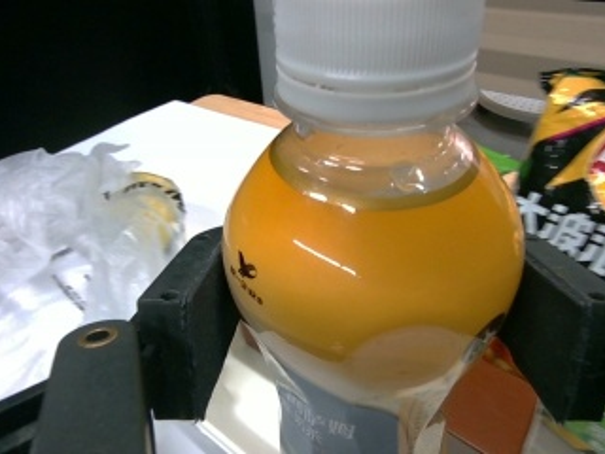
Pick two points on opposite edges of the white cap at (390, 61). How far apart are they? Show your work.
Physical size: about 3.1 cm
Endpoints: (276, 61), (475, 61)
Size in the image = 475 - 276 = 199 px
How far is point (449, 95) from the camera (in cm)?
6.3
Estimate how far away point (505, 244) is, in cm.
7.3
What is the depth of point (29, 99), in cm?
120.6
